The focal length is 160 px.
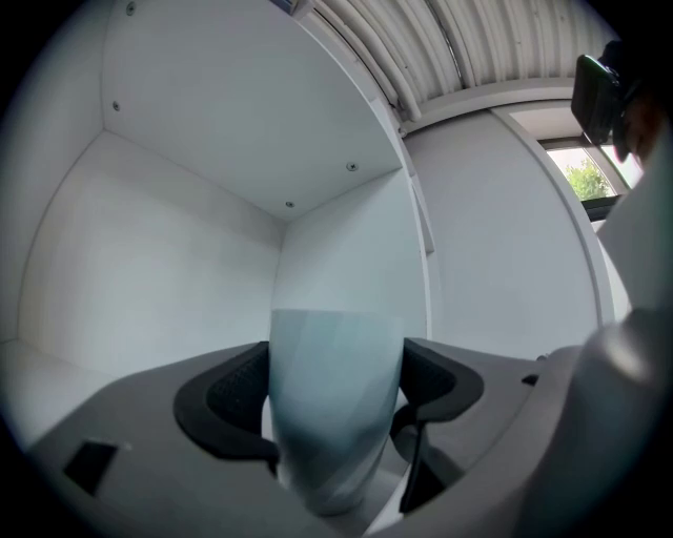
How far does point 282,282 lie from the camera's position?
10.19 inches

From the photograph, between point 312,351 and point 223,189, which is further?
point 223,189

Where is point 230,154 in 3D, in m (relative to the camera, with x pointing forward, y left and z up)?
(0.155, 0.134, 0.144)

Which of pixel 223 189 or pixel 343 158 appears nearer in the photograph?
pixel 343 158

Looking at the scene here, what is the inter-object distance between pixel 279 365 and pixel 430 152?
1322 millimetres

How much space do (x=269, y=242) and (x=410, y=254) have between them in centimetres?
23.6

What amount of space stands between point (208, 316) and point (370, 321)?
22.9cm

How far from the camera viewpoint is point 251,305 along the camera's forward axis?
23.8cm

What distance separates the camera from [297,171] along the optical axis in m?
0.187

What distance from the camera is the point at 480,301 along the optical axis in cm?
54.2

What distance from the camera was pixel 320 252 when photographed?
0.218 metres

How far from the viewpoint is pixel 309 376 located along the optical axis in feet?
0.235

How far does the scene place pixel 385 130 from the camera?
0.131 m

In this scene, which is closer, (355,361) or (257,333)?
(355,361)

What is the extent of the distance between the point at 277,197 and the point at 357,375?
10.12 inches

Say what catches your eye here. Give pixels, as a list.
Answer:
- white shelf (158, 243)

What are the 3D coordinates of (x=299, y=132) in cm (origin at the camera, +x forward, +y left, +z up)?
(13.7, 4.0, 14.4)

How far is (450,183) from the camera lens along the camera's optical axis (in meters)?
0.733
